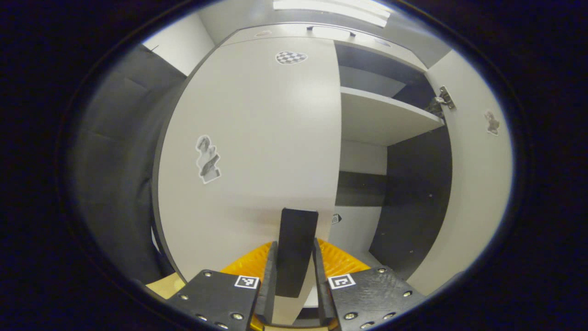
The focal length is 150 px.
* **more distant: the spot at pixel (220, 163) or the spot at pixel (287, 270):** the spot at pixel (220, 163)
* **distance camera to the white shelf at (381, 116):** 9 in
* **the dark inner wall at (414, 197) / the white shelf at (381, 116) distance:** 10 in
